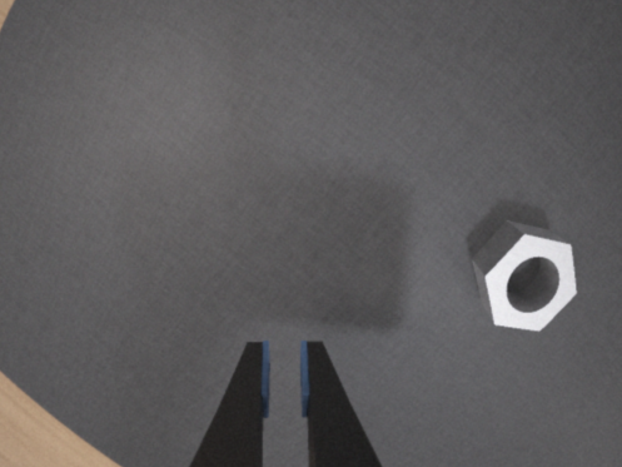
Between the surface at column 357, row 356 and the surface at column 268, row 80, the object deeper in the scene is the surface at column 357, row 356.
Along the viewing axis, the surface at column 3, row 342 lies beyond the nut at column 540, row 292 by 5.0 centimeters.
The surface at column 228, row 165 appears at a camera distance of 16.9 centimeters.
